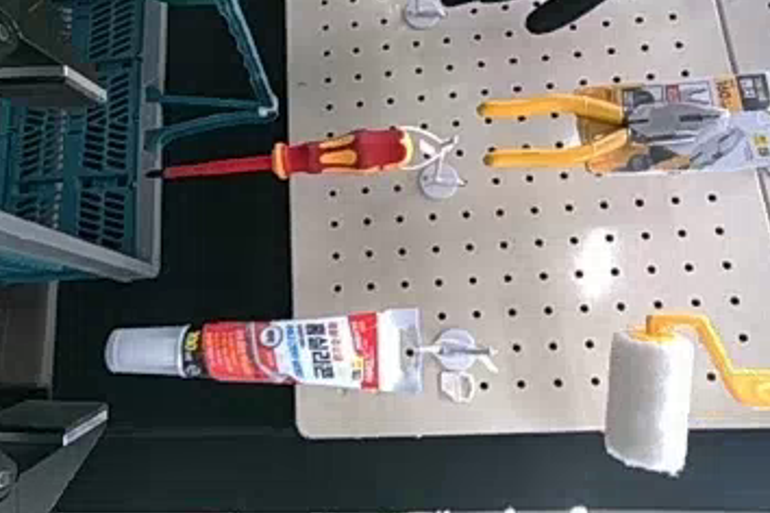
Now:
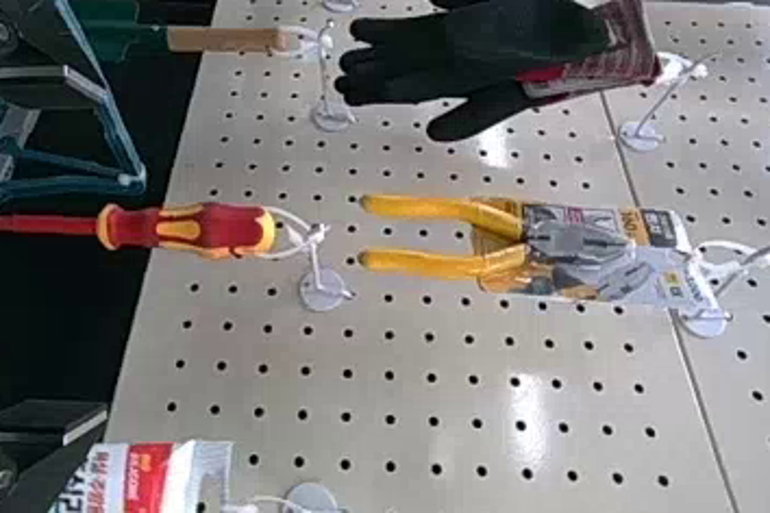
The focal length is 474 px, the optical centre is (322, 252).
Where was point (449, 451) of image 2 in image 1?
[557, 296]
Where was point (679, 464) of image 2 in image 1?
[750, 287]
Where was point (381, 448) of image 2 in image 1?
[503, 300]
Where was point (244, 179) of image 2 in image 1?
[354, 90]
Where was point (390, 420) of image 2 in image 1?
[508, 279]
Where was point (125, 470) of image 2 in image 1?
[350, 334]
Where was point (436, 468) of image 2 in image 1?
[547, 310]
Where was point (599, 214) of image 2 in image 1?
[694, 87]
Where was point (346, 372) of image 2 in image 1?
[469, 246]
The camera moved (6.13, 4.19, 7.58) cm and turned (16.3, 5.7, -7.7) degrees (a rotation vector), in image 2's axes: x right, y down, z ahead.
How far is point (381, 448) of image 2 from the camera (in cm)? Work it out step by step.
Same point in image 1: (503, 300)
Lens distortion: small
Without the rotation = (503, 300) rotated by (-16.3, -5.7, 7.7) degrees = (445, 463)
Parallax in x = 445 - 381 = 64 px
Pixels from centre = 445 - 322 = 123 px
Depth = (focal length * move right - pixels from centre * move ahead) / parallax = (474 * 6.13 - 123 * 7.58) / 64 = (2905.62 - 932.34) / 64 = 1973.28 / 64 = 30.8 cm
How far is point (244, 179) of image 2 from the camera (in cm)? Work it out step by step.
Same point in image 1: (354, 90)
Lens distortion: small
Without the rotation = (354, 90) rotated by (-16.3, -5.7, 7.7) degrees = (318, 233)
Parallax in x = 318 - 244 = 74 px
Pixels from centre = 318 - 322 = -4 px
Depth = (focal length * move right - pixels from centre * move ahead) / parallax = (474 * 6.13 - (-4) * 7.58) / 74 = (2905.62 - (-30.32)) / 74 = 2935.94 / 74 = 39.7 cm
